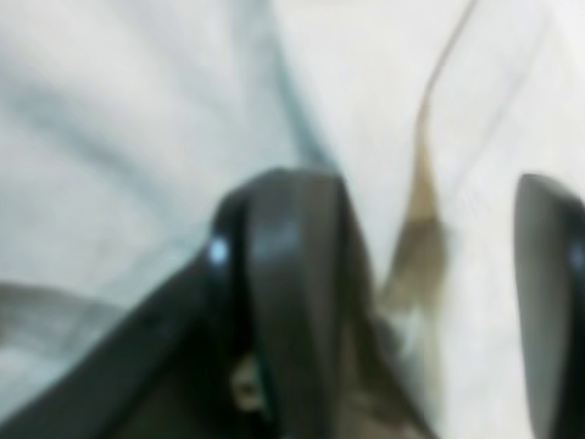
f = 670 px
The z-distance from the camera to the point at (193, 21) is 138 mm.
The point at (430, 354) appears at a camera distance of 115 mm.
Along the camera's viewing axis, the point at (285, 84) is 128 mm out.
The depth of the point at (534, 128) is 127 mm.
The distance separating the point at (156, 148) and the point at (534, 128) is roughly 73 mm.
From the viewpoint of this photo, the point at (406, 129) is 118 mm away.
